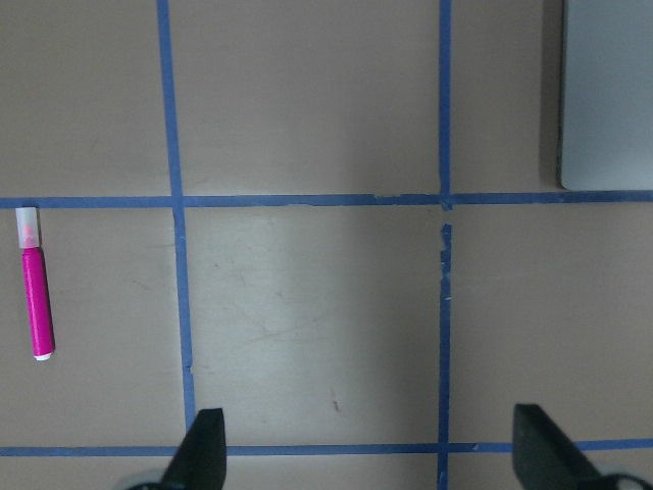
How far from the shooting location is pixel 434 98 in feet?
1.352

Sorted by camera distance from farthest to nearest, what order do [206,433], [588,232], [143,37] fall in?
[588,232] → [143,37] → [206,433]

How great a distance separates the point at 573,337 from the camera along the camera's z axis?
443mm

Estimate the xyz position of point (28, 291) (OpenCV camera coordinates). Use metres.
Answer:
(-0.269, 0.040, 0.421)

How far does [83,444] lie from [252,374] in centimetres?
17.8

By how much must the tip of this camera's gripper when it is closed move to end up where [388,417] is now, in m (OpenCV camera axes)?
(0.044, 0.105, 0.292)

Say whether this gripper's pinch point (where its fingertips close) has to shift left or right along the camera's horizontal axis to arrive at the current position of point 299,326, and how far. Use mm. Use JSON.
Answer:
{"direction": "left", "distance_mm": 40}

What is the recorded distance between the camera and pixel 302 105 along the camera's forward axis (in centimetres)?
41.2

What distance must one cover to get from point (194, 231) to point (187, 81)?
0.130 meters

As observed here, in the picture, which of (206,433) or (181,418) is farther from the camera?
(181,418)

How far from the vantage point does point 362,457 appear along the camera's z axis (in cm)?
45.8

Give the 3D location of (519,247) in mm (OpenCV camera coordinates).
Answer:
(174, 1, 431)

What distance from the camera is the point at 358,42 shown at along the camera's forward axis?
1.328ft

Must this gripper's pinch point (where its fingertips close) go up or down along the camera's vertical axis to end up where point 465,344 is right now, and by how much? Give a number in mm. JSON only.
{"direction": "down", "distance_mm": 34}

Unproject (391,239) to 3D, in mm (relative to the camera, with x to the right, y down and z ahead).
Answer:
(56, -7, 429)

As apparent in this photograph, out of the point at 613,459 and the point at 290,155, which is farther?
the point at 613,459

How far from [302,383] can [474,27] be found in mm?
353

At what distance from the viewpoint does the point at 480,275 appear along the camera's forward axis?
434 millimetres

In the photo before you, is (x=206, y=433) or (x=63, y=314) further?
(x=63, y=314)

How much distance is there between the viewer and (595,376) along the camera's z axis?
0.449 meters

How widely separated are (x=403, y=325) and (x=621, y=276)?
0.206 meters

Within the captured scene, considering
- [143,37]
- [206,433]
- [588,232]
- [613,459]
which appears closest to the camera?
[206,433]

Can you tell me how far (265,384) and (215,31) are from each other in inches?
12.54

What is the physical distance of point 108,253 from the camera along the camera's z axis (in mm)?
427

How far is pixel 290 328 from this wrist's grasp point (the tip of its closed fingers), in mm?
284

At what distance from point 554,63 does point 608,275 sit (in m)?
0.197

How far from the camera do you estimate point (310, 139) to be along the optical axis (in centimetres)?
41.6
